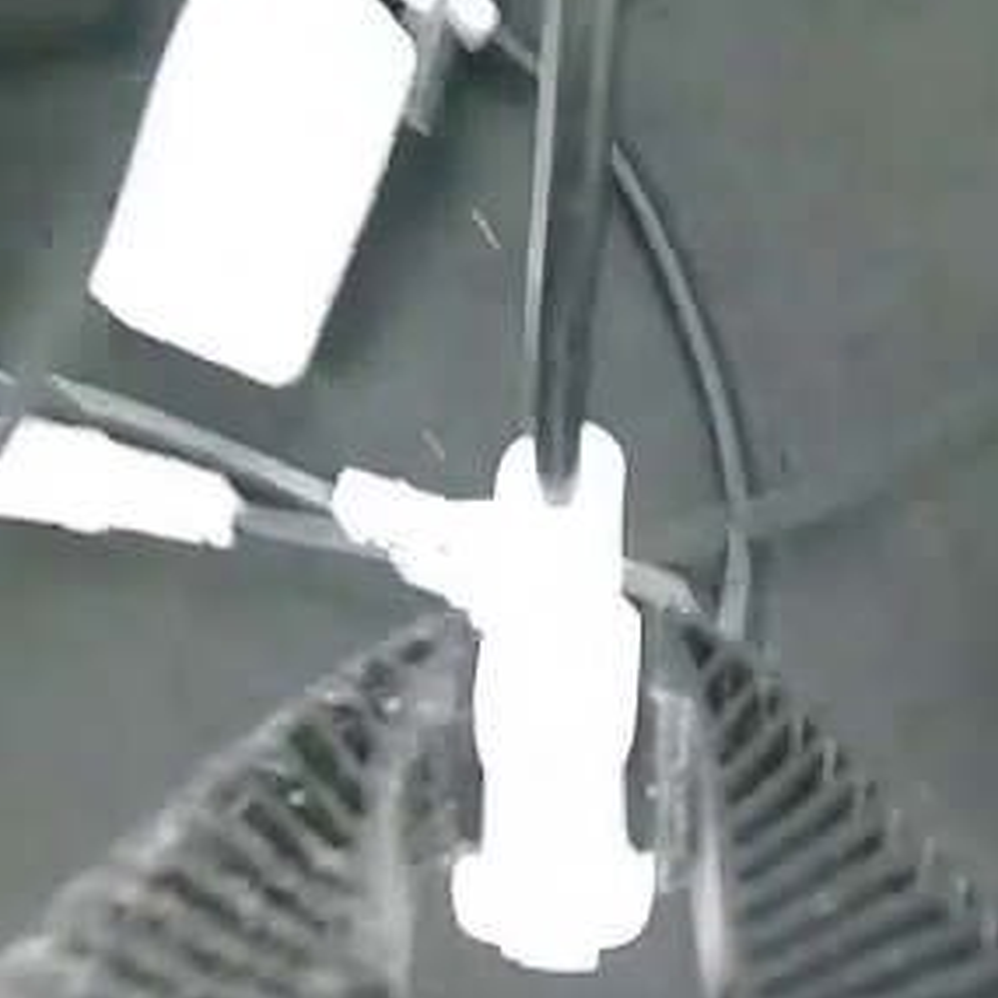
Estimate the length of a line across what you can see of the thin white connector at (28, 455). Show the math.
Physical size ≈ 1.5 cm
Edge pixels: (10, 521), (39, 417)
Apparent size = √((39 − 10)² + (521 − 417)²) = 108 px
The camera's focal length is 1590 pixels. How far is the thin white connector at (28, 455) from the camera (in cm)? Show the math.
Depth = focal length × physical size / apparent size = 1590 × 1.5 / 108 = 22.1 cm
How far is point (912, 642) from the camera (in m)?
0.244
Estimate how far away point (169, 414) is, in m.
0.229
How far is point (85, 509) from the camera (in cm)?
22.5
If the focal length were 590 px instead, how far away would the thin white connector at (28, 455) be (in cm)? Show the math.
Depth = focal length × physical size / apparent size = 590 × 1.5 / 108 = 8.2 cm
